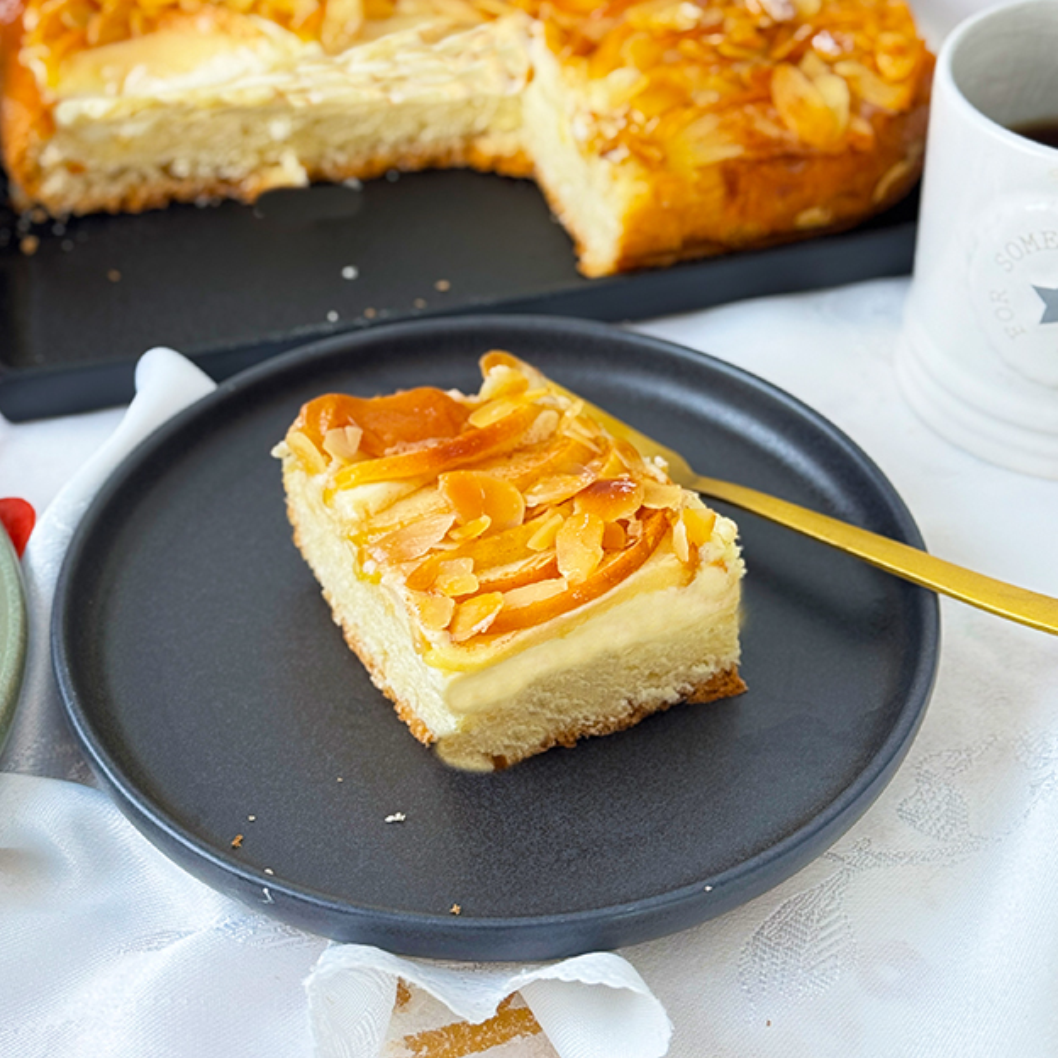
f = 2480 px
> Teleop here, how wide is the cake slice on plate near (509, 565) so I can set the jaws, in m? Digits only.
0.080
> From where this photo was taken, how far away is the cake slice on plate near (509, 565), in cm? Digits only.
53.2
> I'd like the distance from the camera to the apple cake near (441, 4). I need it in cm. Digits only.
70.6
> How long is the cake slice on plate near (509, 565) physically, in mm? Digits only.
113
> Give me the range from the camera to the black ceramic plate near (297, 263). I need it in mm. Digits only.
685
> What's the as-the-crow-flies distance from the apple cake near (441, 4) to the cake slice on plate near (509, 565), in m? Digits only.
0.228
